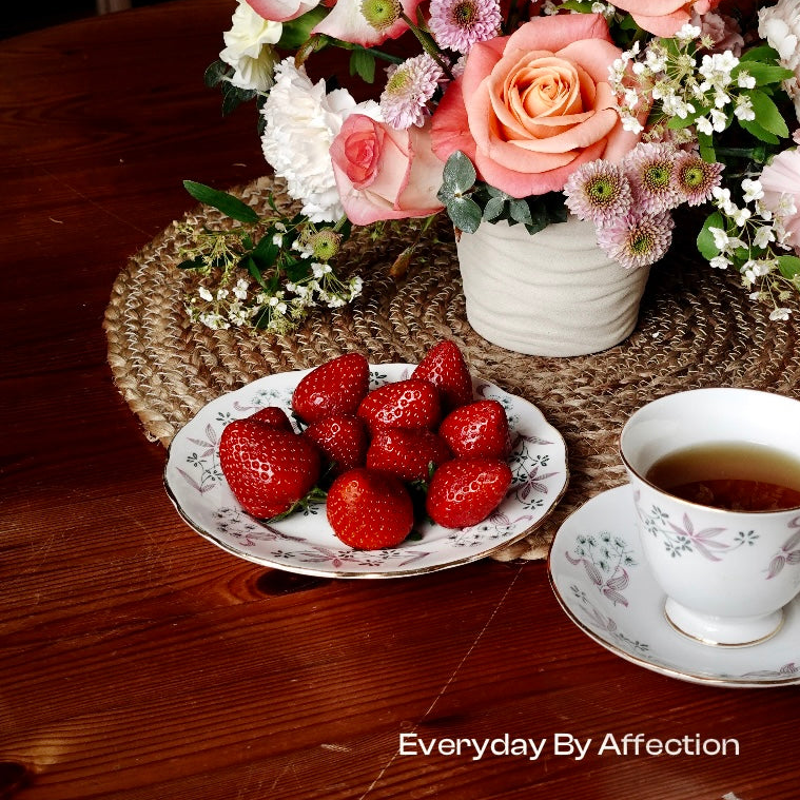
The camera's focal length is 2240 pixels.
closest to lens, the textured vase located at 547,288 or the white teacup with floral pattern located at 732,543: The white teacup with floral pattern.
the textured vase located at 547,288 breadth: 83 mm.
